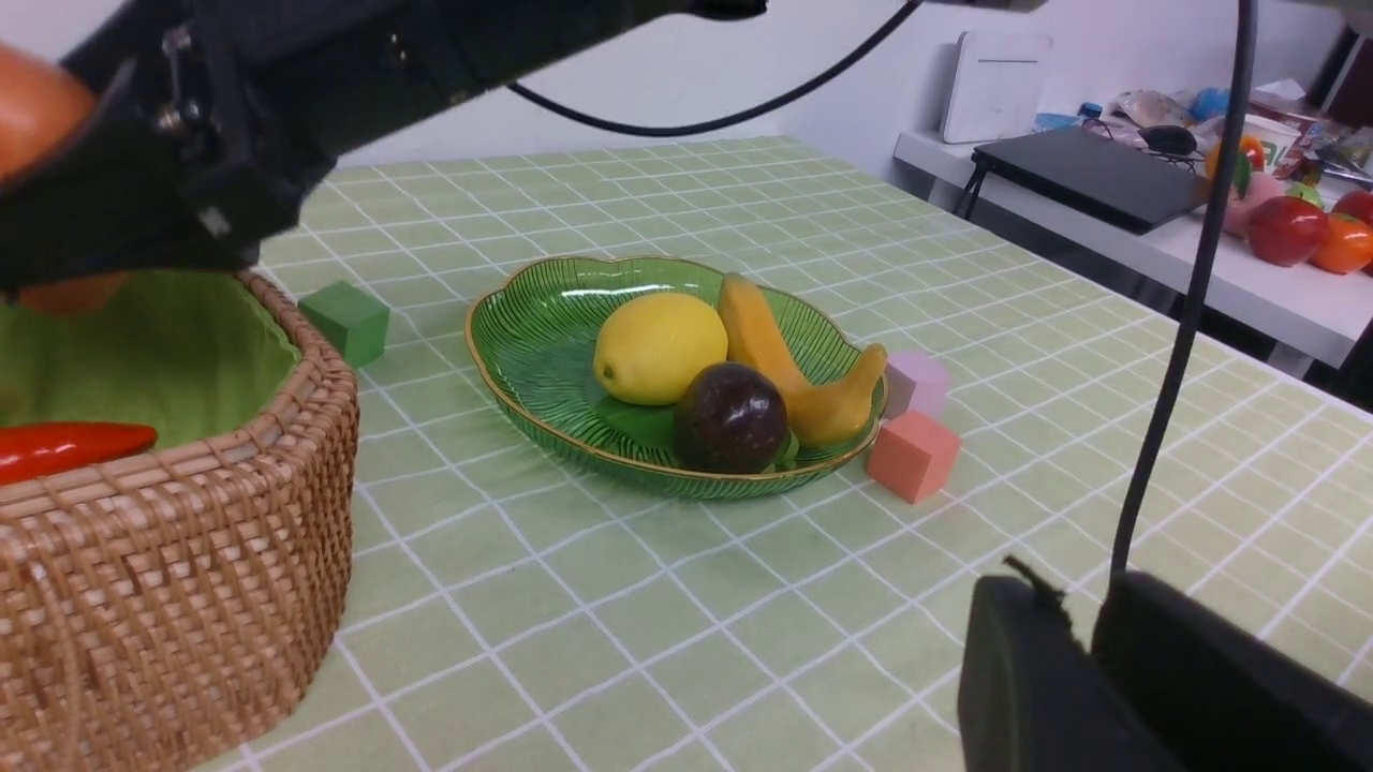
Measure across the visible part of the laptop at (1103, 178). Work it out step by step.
True size ≈ 24.6 cm
Edges: (1006, 139), (1187, 212)
Apparent size = √((1187 - 1006)² + (212 - 139)²) = 195 px
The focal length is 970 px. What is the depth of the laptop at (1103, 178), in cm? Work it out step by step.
Distance = focal length × true size / apparent size = 970 × 24.6 / 195 = 122.4 cm
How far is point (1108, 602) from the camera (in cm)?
10.8
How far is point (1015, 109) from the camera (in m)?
1.374
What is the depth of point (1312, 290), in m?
1.048
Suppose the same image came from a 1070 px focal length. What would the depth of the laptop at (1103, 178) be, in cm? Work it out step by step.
Distance = focal length × true size / apparent size = 1070 × 24.6 / 195 = 135.0 cm
